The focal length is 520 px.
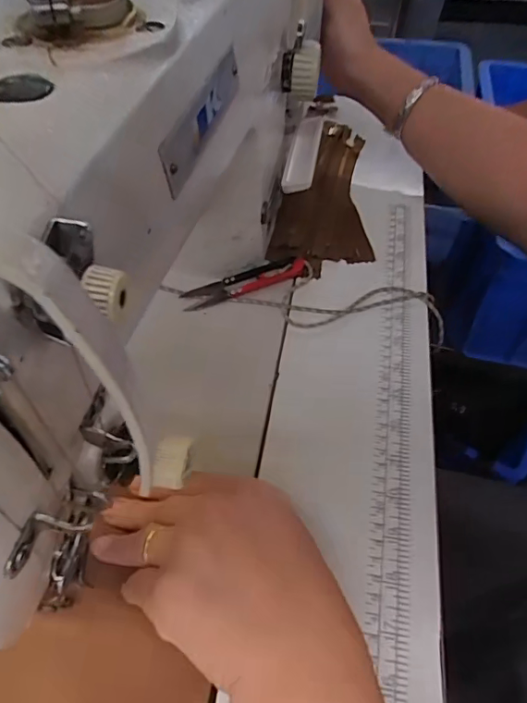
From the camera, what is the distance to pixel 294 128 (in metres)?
0.482

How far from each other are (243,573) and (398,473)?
5.68 inches

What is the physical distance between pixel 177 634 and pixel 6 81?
0.721ft

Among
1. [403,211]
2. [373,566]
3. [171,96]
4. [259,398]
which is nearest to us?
[171,96]

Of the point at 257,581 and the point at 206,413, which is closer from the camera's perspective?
the point at 257,581

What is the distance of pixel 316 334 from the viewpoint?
15.68 inches

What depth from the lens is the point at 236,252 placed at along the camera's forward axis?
420 mm

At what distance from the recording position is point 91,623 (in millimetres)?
262

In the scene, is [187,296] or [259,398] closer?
[259,398]

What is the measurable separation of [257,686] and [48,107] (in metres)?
0.220

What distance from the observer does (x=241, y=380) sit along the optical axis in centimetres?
37.7

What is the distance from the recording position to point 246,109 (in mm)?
403

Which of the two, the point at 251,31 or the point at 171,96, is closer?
the point at 171,96

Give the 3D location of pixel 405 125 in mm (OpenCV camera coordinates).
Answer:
(130, -207, 472)

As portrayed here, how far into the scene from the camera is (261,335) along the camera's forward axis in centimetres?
40.0

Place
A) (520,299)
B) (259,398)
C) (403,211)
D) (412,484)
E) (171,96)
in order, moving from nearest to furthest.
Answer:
(171,96) < (412,484) < (259,398) < (403,211) < (520,299)

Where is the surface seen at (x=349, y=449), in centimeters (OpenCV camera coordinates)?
(5.6, 6.4, 34.1)

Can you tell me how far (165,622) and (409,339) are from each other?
266 mm

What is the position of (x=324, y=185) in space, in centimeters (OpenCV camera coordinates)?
(6.1, -16.6, 51.7)

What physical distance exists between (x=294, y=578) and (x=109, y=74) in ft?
0.709

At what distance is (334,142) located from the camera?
54.5cm

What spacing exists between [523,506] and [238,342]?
344 mm

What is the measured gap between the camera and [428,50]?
0.873 metres
